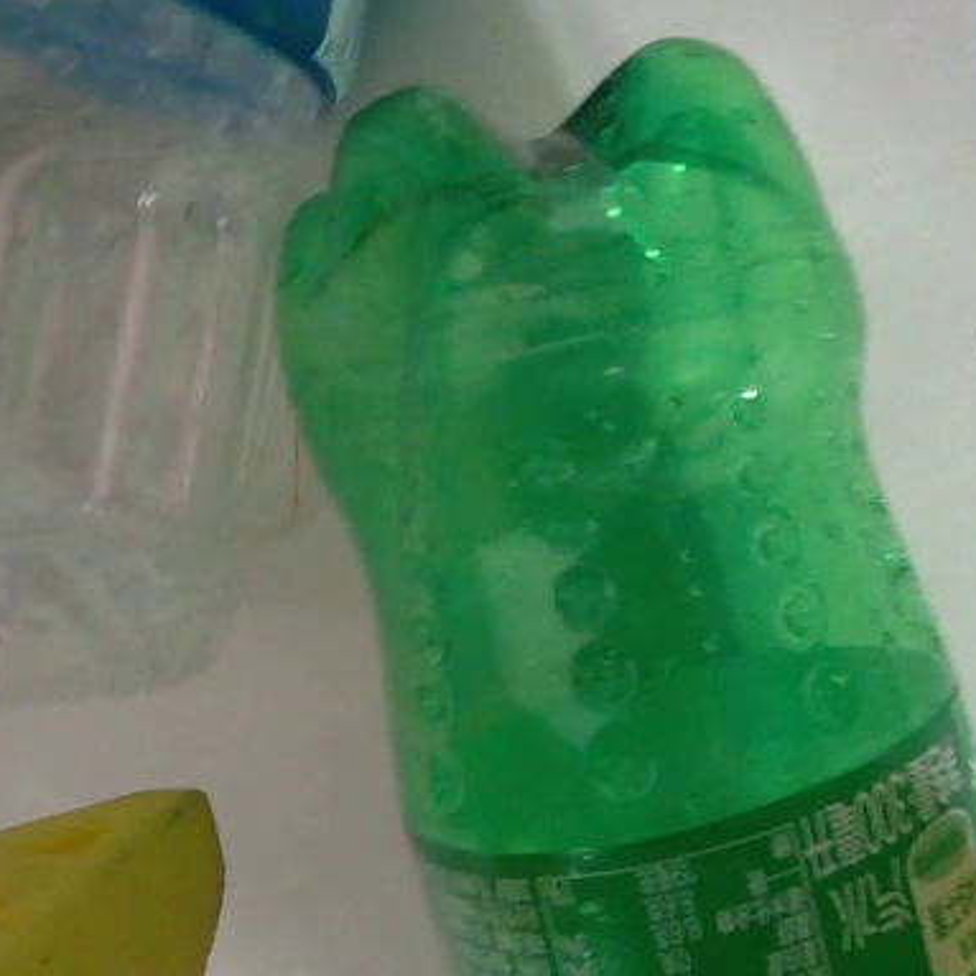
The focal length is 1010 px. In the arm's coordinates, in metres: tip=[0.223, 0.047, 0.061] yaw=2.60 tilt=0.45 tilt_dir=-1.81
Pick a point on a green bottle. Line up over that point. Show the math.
Green bottle: at (702, 816)
Going straight down, the gripper lands at: (613, 844)
Error right in the picture ≈ 0.008 m
Error up in the picture ≈ 0.006 m
Picture right, in the arm's axes = (cos(yaw), sin(yaw)) = (cos(2.60), sin(2.60)) = (-0.857, 0.516)
Picture up, in the arm's axes = (-sin(yaw), cos(yaw)) = (-0.516, -0.857)
Move = error right × picture right + error up × picture up = 0.008 × (-0.857, 0.516) + 0.006 × (-0.516, -0.857) = (-0.010, -0.001) m
Target = tip + move = (0.223, 0.047) + (-0.010, -0.001) = (0.213, 0.046) m
Length of the move = √((-0.010)² + (-0.001)²) = 0.010 m
Lined up to begin with (within 0.02 m)? 0.010 < 0.02, so yes
